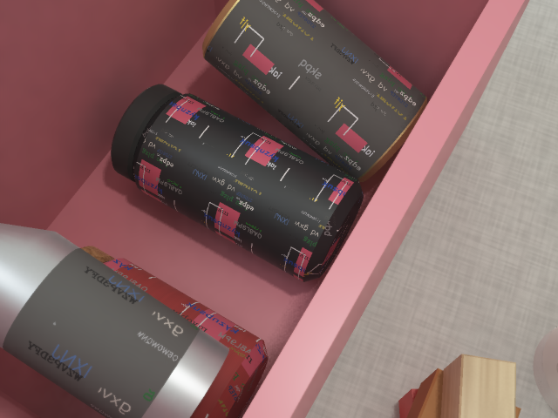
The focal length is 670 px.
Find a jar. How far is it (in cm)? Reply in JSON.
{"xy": [236, 180], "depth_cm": 35.1}
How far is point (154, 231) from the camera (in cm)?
40.5
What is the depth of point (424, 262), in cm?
40.2
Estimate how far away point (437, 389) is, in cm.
29.6
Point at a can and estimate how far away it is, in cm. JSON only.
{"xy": [316, 80], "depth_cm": 36.2}
